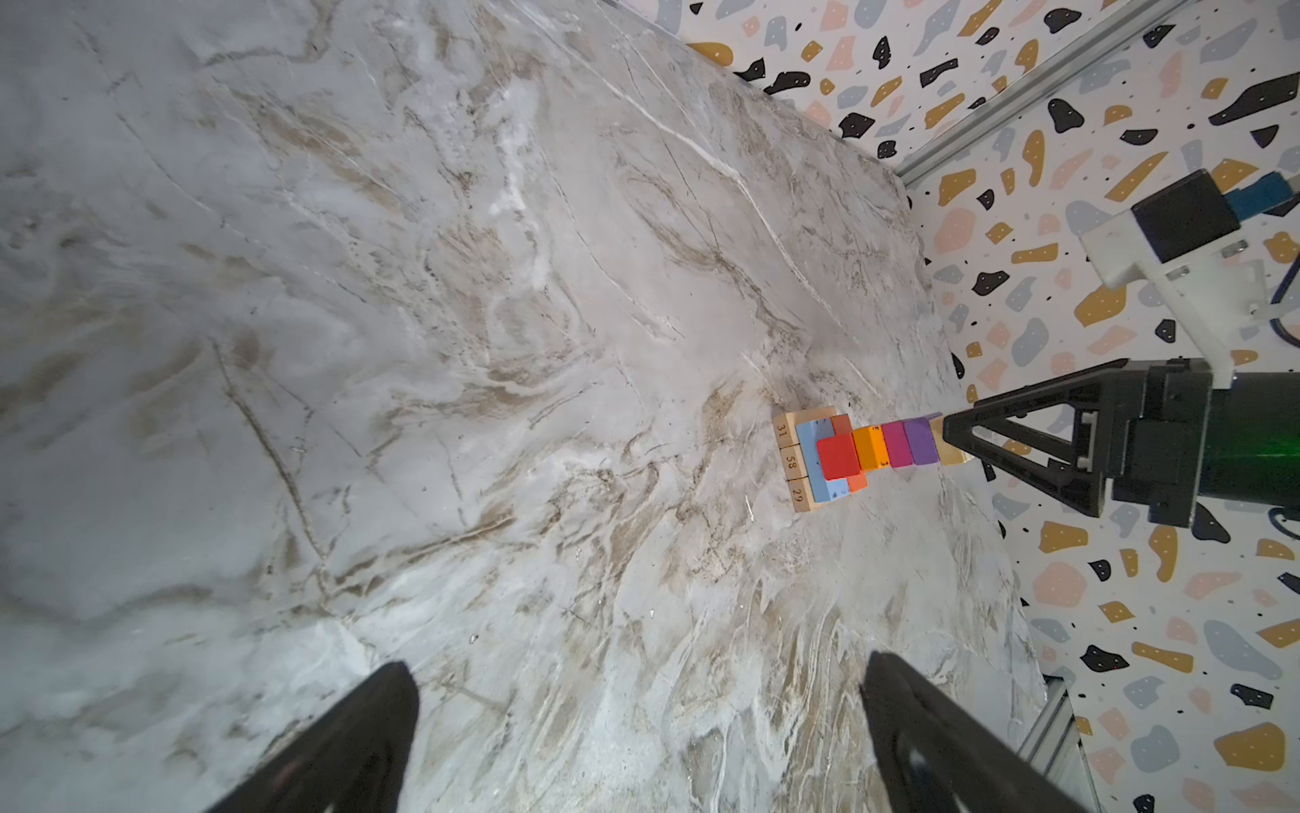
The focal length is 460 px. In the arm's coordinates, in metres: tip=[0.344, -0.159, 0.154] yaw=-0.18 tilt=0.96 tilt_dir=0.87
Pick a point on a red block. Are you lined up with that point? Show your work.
Red block: at (837, 450)
Going straight down, the gripper lands at: (451, 638)
Gap right in the image ~ 0.252 m
Gap up in the image ~ 0.112 m
Image right, in the arm's axes = (cos(yaw), sin(yaw)) = (cos(-0.18), sin(-0.18)) = (0.984, -0.179)
Image up, in the arm's axes = (-sin(yaw), cos(yaw)) = (0.179, 0.984)
Move = gap right * image right + gap up * image up = 0.252 * (0.984, -0.179) + 0.112 * (0.179, 0.984) = (0.268, 0.065) m
Goal = tip + move = (0.344, -0.159) + (0.268, 0.065) = (0.612, -0.094) m
Length of the move = sqrt(0.268**2 + 0.065**2) = 0.276 m
Lined up (within 0.02 m)? 0.276 >= 0.02, so no
